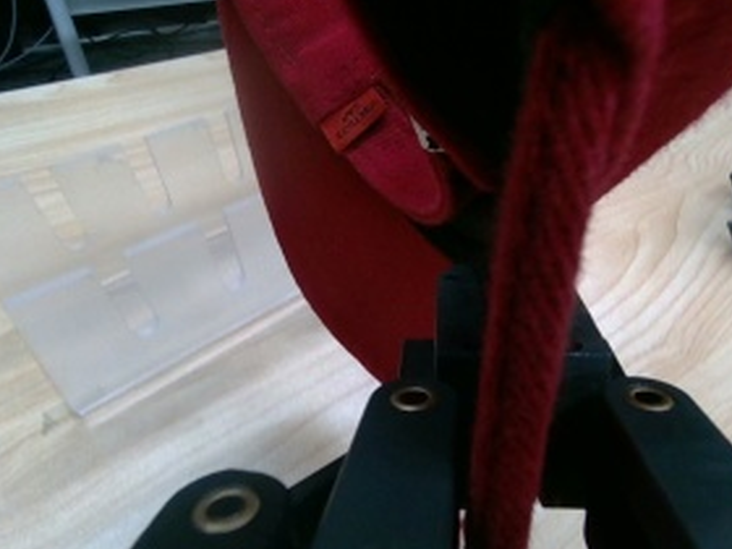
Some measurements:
The holder seen at (x=111, y=278) or the spot at pixel (x=445, y=466): which one is nearer the camera?
Answer:
spot at pixel (x=445, y=466)
How far into the scene is the hat seen at (x=542, y=160), counting from the camera? Give it in centimeters.
Answer:
5.1
How far is the spot at pixel (x=147, y=427) from me, looking through this camera? Give it in centimeters.
Answer:
23.4
Guess how far the spot at pixel (x=189, y=440) is from the lens. Give it in centimeters.
Answer:
23.0
Are the camera and the spot at pixel (x=105, y=317) separated by more than 40 cm? Yes or no?
Answer:
no
need distance the holder seen at (x=111, y=278) to the hat seen at (x=542, y=160)
Give it in centimeters.
Answer:
19.2
Given the spot at pixel (x=351, y=430) and the spot at pixel (x=215, y=134), return the one farther from the camera.
Answer:
spot at pixel (x=215, y=134)
Guess how far the spot at pixel (x=142, y=189) is from the lens. Give it in centimeters.
Answer:
27.6
